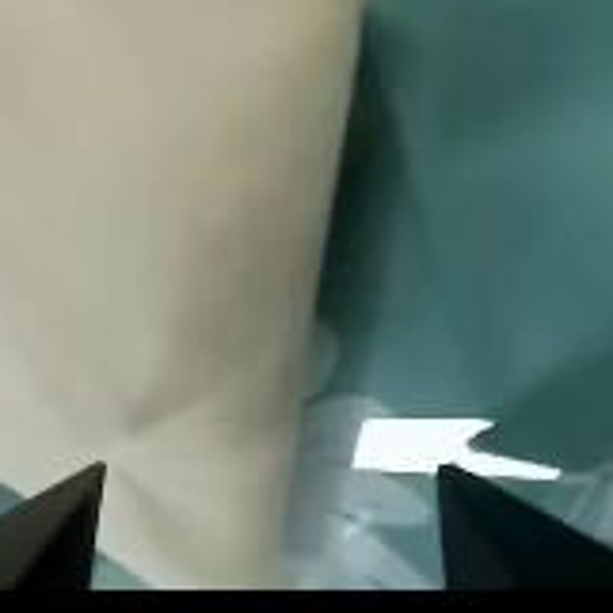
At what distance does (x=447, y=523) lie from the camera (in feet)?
0.618

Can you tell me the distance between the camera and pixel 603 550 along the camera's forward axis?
0.148m

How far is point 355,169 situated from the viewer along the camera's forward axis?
0.559 feet

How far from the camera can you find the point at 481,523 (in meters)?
0.167

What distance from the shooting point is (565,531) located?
0.156 m

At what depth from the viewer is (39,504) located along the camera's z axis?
16.4cm

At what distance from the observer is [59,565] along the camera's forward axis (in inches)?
6.32

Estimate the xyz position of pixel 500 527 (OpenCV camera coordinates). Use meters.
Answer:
(0.035, 0.040, 0.161)

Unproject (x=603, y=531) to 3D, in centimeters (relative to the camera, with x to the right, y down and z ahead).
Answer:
(6.0, 4.5, 17.9)

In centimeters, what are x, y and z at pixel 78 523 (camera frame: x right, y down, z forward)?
(-4.5, 4.3, 17.0)

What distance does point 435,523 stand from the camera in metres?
0.207

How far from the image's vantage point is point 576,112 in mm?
141
